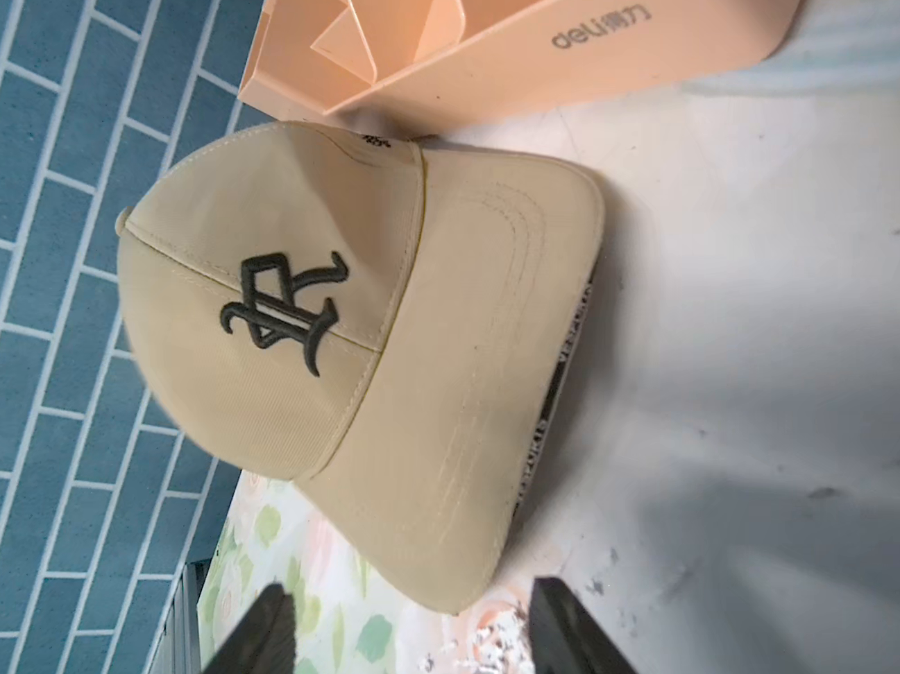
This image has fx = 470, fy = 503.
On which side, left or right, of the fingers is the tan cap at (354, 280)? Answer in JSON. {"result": "left"}
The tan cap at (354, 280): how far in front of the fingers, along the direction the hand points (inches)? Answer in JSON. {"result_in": 4.3}
